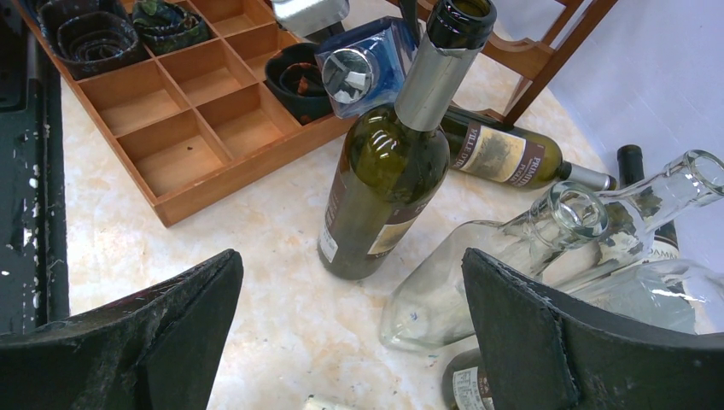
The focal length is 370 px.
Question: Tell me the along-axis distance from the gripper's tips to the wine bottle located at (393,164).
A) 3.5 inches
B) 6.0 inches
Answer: A

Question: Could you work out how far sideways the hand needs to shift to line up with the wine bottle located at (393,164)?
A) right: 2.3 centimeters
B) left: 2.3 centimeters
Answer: A

